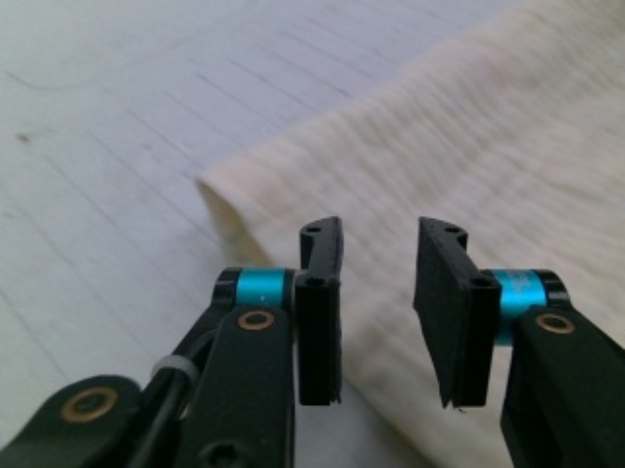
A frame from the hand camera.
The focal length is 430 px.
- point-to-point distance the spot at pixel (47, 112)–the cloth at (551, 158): 22.4 centimetres
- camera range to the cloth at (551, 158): 17.8 centimetres
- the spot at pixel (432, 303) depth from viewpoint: 9.0 centimetres
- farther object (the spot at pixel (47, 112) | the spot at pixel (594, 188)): the spot at pixel (47, 112)
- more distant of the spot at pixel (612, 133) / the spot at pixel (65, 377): the spot at pixel (612, 133)
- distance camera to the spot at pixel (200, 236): 15.3 centimetres
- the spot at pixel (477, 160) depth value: 17.8 centimetres
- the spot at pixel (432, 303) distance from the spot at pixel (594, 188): 12.5 centimetres
